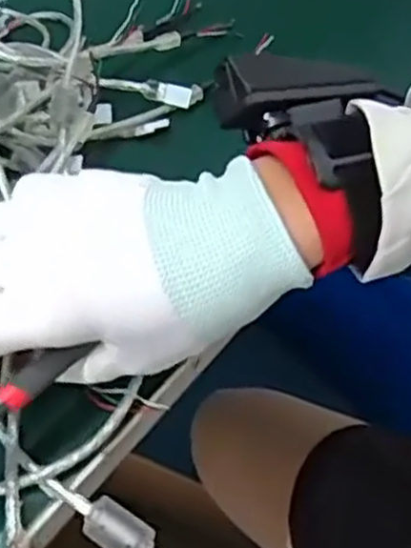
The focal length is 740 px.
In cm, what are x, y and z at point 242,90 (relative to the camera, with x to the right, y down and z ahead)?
(1.6, -7.8, 30.6)

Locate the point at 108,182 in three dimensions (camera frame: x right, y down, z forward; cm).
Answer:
(-4.2, -4.0, 31.7)

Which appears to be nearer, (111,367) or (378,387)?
(111,367)

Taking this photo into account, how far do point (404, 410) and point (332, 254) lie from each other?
2.362 feet

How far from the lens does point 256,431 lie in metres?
0.635

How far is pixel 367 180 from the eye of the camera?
0.925ft

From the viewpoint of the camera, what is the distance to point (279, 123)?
30.7cm

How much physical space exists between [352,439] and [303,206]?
353 millimetres

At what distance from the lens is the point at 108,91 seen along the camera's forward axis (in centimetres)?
42.6

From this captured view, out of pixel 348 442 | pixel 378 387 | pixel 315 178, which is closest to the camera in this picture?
pixel 315 178

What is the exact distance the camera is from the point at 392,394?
3.133ft

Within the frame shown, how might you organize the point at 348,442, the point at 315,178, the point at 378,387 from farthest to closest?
the point at 378,387 > the point at 348,442 > the point at 315,178

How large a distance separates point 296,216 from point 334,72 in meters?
0.080

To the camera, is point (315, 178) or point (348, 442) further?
point (348, 442)

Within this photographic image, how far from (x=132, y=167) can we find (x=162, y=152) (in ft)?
0.066

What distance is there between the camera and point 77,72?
413 millimetres

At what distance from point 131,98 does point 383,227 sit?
20.0 cm

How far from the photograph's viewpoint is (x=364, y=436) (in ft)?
1.984

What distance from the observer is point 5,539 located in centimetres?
29.7

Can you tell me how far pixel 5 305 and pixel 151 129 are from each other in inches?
6.84

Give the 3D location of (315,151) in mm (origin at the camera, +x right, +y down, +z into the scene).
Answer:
(42, -48, 284)

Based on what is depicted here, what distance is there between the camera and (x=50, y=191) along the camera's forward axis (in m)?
0.318
